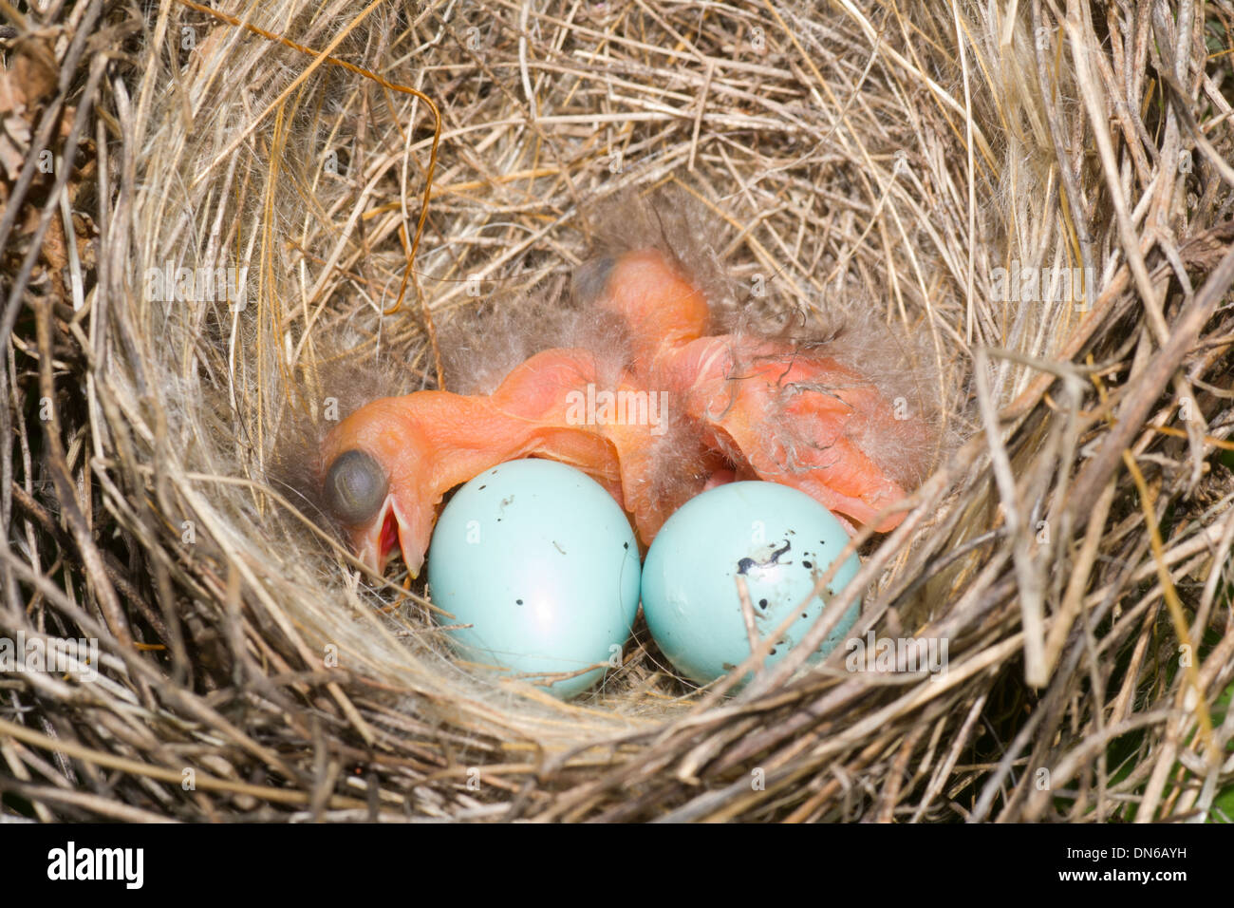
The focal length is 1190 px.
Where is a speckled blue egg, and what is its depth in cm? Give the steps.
Position in the image: (537, 574)
Endpoints: (490, 469), (587, 687)
Size in pixels = √((587 - 490)² + (687 - 469)²) = 239 px
Actual size ≈ 1.8 cm
Depth = focal length · actual size / size in pixels = 1190 · 1.8 / 239 = 9.0 cm
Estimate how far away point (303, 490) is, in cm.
9.5
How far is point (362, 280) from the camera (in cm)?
10.9
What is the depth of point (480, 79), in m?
0.115
